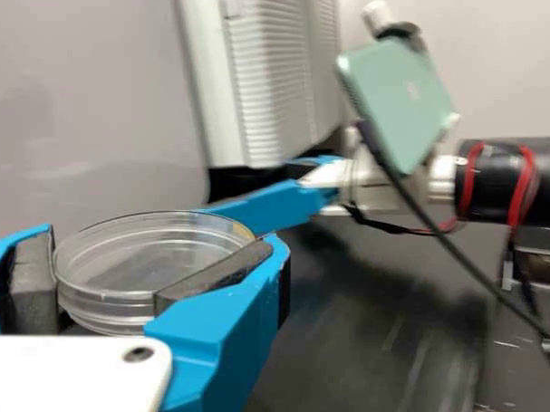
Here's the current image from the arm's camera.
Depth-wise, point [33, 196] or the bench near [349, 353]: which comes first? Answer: bench near [349, 353]
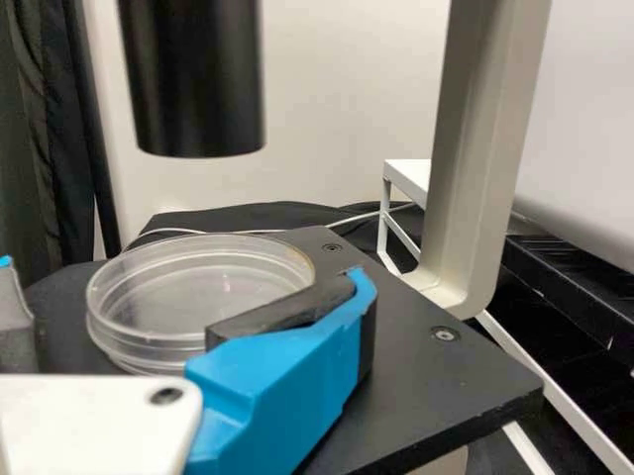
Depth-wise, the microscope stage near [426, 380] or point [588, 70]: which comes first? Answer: microscope stage near [426, 380]
